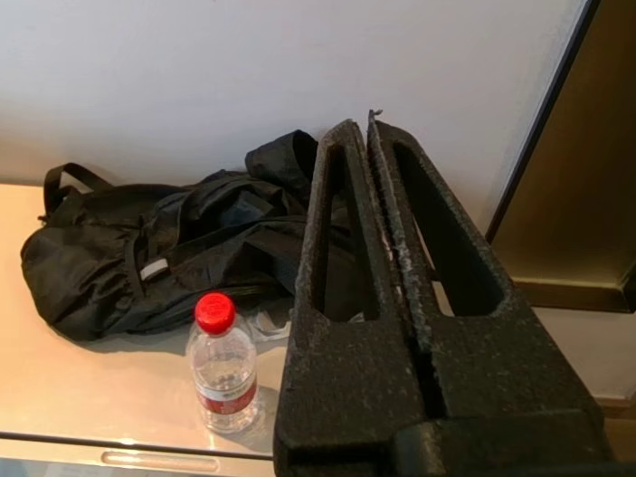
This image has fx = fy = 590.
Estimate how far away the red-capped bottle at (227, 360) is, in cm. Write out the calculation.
Real size ≈ 6.1 cm
Edges: (192, 370), (255, 354)
Size in pixels = sqrt((255 - 192)^2 + (370 - 354)^2) = 65 px
Distance = focal length * real size / size in pixels = 590 * 6.1 / 65 = 55.4 cm
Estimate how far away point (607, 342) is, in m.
1.11
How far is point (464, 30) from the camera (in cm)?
63.2
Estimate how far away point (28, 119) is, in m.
0.79
